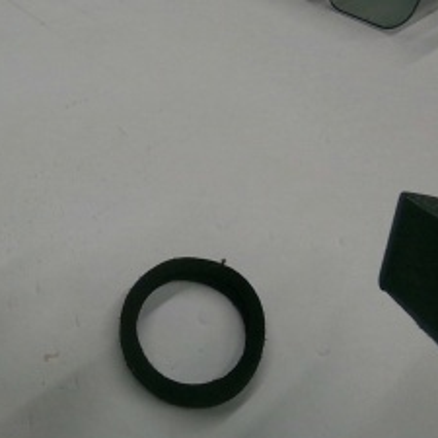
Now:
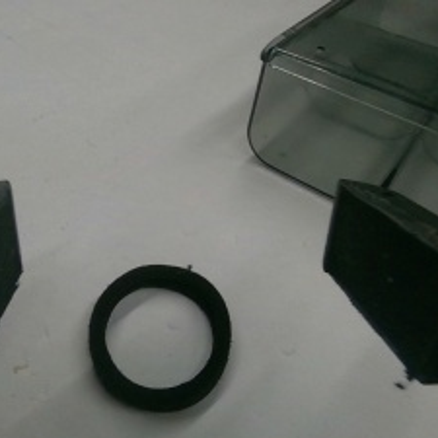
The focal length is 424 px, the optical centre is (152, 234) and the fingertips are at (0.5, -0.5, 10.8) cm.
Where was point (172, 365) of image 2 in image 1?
[202, 360]
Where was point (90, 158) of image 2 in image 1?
[121, 147]
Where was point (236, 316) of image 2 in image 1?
[272, 313]
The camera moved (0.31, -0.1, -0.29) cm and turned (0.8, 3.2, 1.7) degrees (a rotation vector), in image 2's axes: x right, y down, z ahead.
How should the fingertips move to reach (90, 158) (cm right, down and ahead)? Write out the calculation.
Same point in image 1: (121, 147)
Lens distortion: small
With the camera's turn undone = (121, 147) rotated by (-0.8, -3.2, -1.7) degrees = (95, 154)
Disparity in x = 95 - 90 = 5 px, too small to triangulate
Depth by eye ~ 18.6 cm
Right of the camera = (x - centre x) * depth / focal length = (90 - 152) * 18.6 / 424 = -2.7 cm
Down from the camera = (y - centre y) * depth / focal length = (158 - 234) * 18.6 / 424 = -3.3 cm
Offset = (right, down, depth) - fingertips = (-2.7, -3.3, 18.6) - (0.5, -0.5, 10.8) = (-3.2, -2.8, 7.8) cm
If I closed now, would that point be between the fingertips? no
